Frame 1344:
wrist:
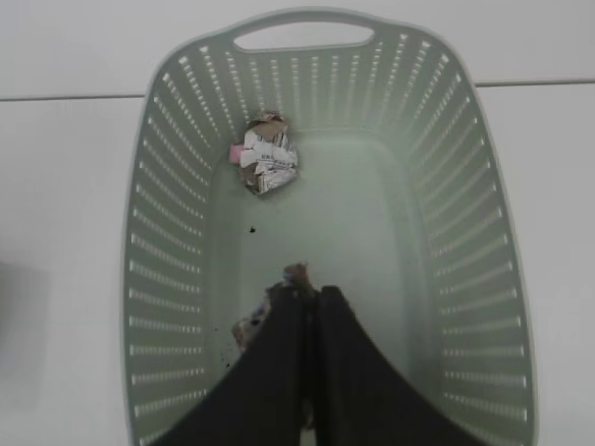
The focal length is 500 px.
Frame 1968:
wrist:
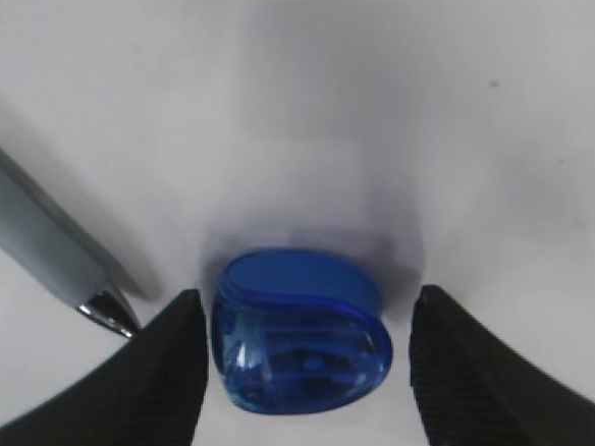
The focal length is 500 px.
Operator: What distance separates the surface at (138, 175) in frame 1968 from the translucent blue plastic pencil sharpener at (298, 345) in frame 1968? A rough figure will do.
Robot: About 5 cm
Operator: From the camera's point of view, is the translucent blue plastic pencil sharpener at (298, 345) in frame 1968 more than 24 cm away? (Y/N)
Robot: N
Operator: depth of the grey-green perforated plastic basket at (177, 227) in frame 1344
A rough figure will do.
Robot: About 26 cm
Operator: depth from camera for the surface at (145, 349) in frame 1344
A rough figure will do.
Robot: About 21 cm
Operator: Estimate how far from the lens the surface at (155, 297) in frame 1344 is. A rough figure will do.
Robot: About 23 cm
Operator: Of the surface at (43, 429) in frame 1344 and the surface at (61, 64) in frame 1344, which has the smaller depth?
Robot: The surface at (43, 429) in frame 1344
